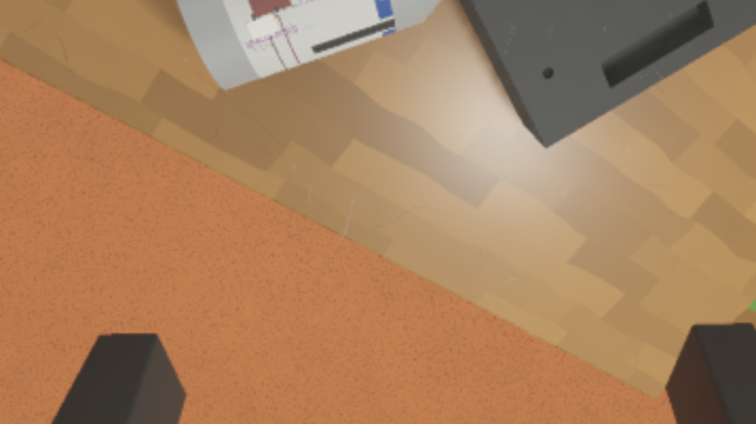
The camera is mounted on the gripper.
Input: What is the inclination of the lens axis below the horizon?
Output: Roughly 60°
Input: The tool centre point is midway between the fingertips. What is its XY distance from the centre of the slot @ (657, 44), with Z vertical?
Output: Roughly 6 inches
